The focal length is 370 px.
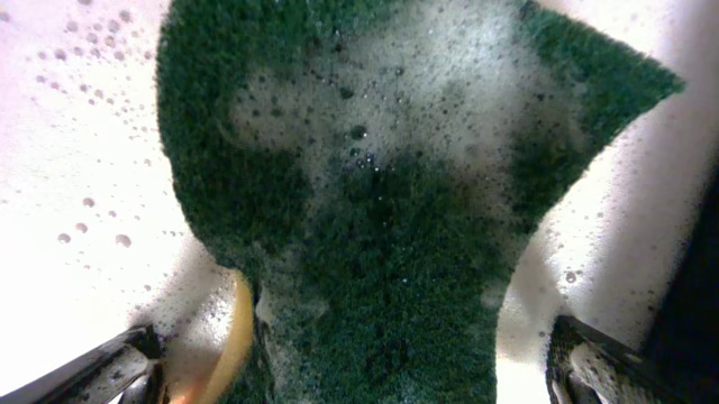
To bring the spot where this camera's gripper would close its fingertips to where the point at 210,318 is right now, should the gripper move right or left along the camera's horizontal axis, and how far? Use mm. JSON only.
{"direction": "left", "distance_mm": 35}

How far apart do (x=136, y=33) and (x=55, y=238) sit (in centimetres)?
5.1

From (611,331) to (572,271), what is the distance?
0.84 inches

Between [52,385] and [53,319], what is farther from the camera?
[53,319]

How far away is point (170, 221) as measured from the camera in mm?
83

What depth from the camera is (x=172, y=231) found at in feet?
0.273

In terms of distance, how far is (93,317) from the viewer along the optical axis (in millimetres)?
89

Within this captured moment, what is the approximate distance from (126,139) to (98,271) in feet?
0.109

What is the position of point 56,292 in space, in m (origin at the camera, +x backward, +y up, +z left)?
(-0.087, -0.022, 0.073)

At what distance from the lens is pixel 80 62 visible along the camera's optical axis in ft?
0.240

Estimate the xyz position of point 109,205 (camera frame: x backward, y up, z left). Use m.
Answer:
(-0.082, -0.001, 0.057)

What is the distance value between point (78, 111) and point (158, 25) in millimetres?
26

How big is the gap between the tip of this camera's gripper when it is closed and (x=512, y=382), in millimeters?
43

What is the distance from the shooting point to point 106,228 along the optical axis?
0.272 feet

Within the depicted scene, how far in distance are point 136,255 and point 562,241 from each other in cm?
10.0

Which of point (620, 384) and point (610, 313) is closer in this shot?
point (620, 384)

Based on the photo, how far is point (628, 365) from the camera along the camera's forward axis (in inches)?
2.55

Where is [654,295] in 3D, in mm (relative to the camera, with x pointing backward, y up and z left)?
(-89, -23, -72)

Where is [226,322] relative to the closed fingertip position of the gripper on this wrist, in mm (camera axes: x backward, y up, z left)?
(7, 5, 32)

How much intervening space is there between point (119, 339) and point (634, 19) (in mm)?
126

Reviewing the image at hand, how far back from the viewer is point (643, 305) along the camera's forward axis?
89 millimetres

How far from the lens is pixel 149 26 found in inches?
2.78

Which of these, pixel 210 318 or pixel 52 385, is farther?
pixel 210 318

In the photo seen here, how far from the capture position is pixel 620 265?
8.7 centimetres
